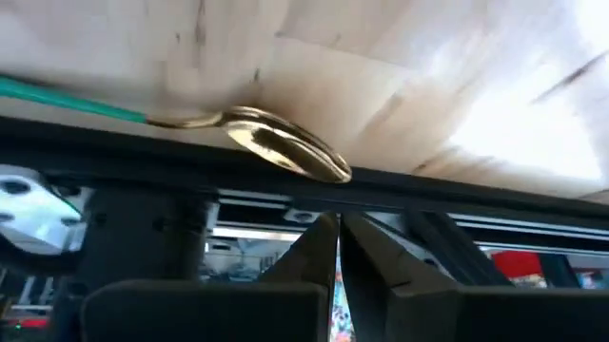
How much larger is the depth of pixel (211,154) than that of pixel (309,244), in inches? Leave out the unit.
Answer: 2.6
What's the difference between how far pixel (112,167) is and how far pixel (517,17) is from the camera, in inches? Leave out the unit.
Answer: 1.7
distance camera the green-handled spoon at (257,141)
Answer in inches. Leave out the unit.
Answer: 4.8
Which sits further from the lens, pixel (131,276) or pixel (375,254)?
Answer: pixel (131,276)
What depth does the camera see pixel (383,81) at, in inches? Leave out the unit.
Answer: 4.4
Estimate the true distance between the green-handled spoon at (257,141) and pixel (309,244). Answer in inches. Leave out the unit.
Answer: 2.4
